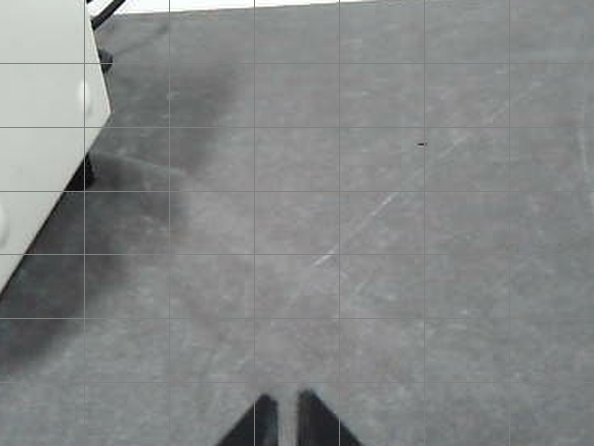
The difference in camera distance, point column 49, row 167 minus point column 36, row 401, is 2.3 inches.
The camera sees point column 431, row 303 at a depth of 12.6 inches.
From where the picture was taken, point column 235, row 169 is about 16.9 inches away.
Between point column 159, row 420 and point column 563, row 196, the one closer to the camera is point column 159, row 420.
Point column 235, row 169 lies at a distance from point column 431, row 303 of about 6.3 inches.
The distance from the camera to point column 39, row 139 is 13.2 inches.
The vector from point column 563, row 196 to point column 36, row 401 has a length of 10.7 inches.
